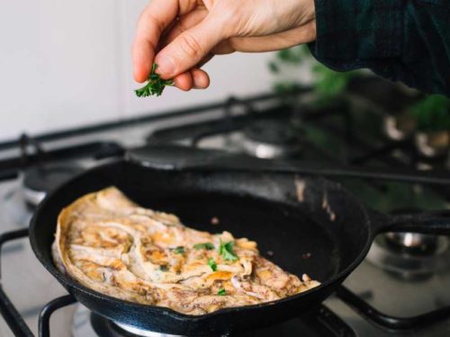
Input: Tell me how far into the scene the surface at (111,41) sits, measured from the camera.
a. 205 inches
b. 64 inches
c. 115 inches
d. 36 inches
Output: d
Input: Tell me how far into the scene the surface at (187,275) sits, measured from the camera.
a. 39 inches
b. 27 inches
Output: b
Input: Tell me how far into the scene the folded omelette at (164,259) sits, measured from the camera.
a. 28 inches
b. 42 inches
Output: a
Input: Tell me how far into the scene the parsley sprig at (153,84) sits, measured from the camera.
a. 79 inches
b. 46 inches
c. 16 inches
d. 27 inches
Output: d
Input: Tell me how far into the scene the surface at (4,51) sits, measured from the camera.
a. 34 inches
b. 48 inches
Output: a
